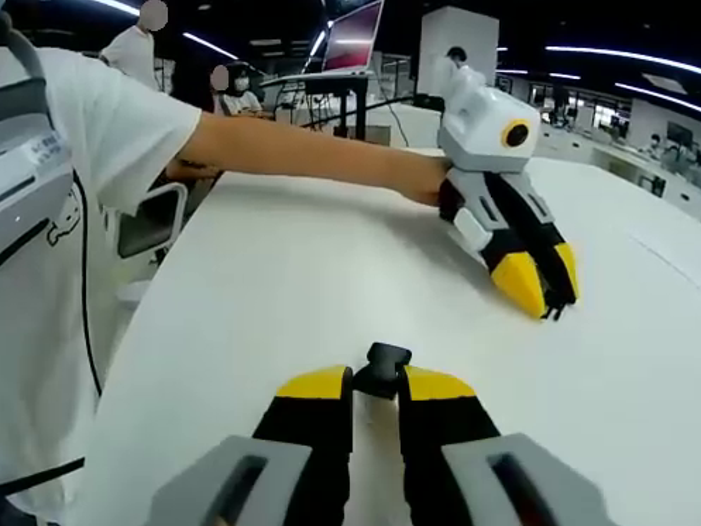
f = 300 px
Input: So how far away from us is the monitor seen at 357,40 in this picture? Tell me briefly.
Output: 715 mm, roughly.
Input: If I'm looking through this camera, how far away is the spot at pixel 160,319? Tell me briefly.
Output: About 175 mm.
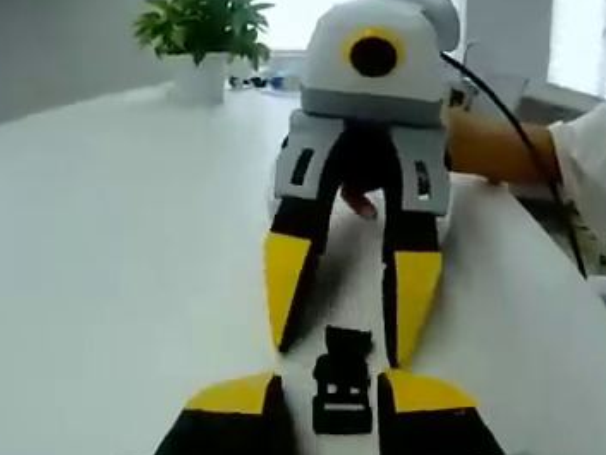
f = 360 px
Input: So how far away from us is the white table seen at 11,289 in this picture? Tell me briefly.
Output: 159 mm, roughly.
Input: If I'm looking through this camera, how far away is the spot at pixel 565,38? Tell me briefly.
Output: About 1751 mm.
